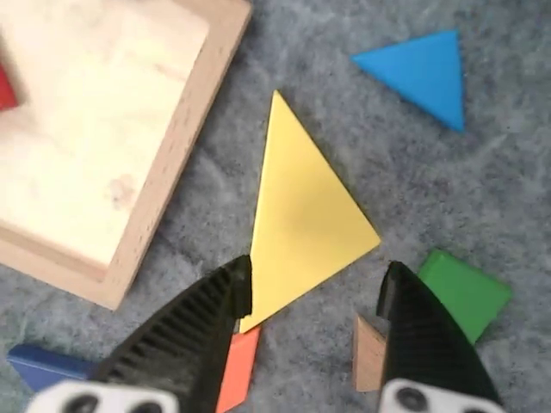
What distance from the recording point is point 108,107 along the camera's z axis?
282 mm

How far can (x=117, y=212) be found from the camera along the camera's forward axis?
0.304m

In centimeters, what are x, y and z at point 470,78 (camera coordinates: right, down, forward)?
(13.8, -8.6, 27.3)

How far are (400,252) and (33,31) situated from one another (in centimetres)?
31.4

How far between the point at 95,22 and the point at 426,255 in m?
0.298

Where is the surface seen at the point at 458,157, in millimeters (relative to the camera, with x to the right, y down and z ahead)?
(139, -33, 292)

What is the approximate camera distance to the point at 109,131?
11.26 inches

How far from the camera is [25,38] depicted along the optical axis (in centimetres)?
27.0

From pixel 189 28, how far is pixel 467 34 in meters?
0.188

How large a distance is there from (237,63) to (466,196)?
198 millimetres

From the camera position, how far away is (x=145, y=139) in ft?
0.942

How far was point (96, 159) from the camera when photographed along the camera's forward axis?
292 mm

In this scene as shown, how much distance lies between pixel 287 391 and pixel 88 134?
275mm

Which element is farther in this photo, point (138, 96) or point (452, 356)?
point (138, 96)

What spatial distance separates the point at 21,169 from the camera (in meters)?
0.296

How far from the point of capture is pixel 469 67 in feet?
0.891

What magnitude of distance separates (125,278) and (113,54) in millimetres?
166

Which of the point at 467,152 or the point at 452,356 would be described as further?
the point at 467,152

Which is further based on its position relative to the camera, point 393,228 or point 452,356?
point 393,228

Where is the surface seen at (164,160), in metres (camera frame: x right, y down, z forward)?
(-0.077, -0.030, 0.284)

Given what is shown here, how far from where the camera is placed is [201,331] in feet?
0.376
